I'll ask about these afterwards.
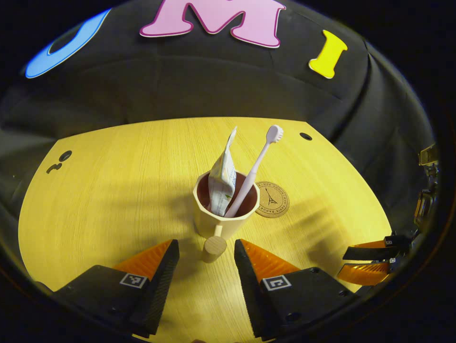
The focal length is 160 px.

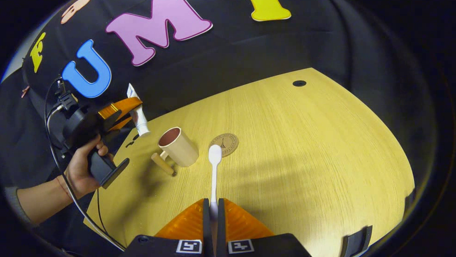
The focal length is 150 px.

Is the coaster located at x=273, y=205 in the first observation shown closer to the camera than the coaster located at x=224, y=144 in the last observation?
yep
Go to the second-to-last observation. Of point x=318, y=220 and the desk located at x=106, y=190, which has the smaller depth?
the desk located at x=106, y=190
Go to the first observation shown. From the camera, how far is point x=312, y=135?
approximately 22.4 in
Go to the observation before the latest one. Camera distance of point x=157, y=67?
approximately 10.3 in
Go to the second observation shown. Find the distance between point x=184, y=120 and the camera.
approximately 24.1 in
